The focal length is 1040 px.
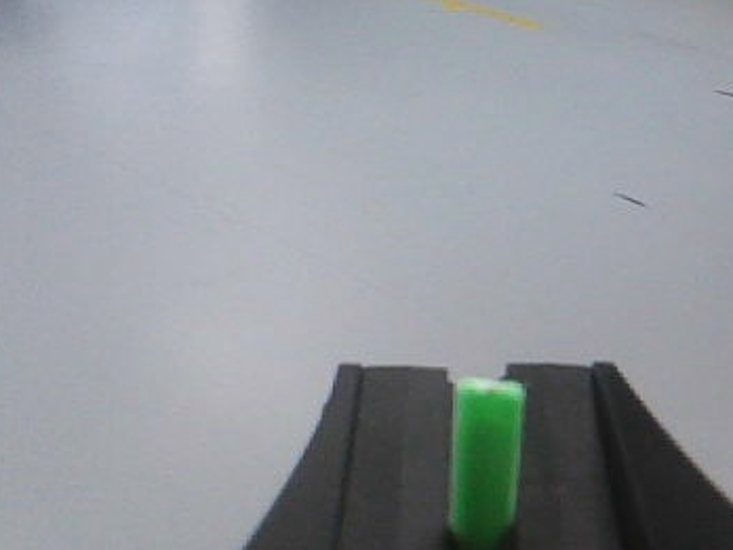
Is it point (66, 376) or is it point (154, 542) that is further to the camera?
point (66, 376)

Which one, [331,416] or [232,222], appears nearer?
[331,416]

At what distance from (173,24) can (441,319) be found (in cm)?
128.4

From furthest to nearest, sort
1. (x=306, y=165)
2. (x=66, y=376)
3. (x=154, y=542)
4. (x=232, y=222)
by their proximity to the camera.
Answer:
(x=306, y=165) > (x=232, y=222) > (x=66, y=376) > (x=154, y=542)

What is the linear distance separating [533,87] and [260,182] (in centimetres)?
75.7

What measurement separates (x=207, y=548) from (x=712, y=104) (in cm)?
162.3

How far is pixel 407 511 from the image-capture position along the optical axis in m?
0.101

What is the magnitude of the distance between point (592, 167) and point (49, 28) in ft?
4.460

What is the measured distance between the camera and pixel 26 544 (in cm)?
136.6

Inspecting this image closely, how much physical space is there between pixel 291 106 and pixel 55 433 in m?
1.006

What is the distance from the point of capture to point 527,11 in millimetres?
2790

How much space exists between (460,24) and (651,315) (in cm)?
123.1

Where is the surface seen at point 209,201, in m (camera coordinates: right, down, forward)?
(-0.292, -0.140, 1.980)

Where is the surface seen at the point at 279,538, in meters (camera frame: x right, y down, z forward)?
(-0.008, 0.023, 0.097)

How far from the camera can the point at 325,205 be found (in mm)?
1979

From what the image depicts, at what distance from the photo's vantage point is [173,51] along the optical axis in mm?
2490

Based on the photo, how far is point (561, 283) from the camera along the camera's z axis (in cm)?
180.5

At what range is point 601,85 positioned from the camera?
2.442 meters

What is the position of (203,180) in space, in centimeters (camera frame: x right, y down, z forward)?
(-31.3, -18.5, 203.9)

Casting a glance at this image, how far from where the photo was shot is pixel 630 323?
1.723m

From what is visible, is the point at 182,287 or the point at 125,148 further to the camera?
the point at 125,148

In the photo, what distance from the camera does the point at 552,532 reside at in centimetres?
10.0

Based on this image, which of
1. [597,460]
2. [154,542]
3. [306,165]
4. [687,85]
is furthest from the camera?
[687,85]
